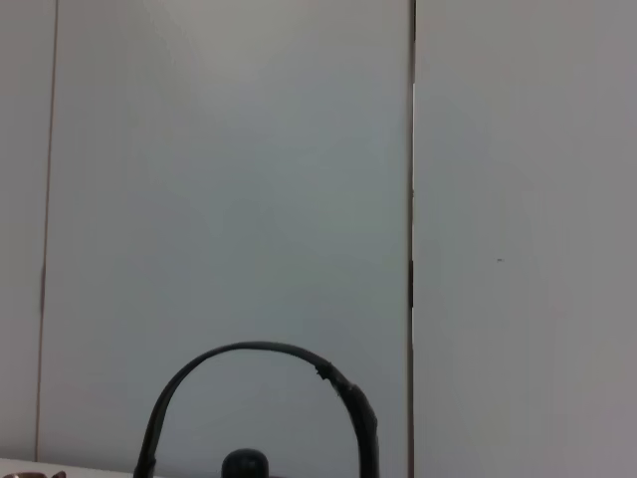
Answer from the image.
measured depth of the handle near (364,421) = 53.2 centimetres.
farther from lens, the surface at (167,432) or the surface at (559,432) = The surface at (167,432).
viewer distance to the surface at (39,150) = 65.0 centimetres.
range delta the surface at (202,366) minus the surface at (516,295) = 7.9 centimetres.
distance between the surface at (516,295) and the surface at (333,375) = 17.5 centimetres.
the handle near (364,421) → the surface at (167,432) length = 19.9 centimetres.
the surface at (333,375) distance to camera = 54.6 centimetres.
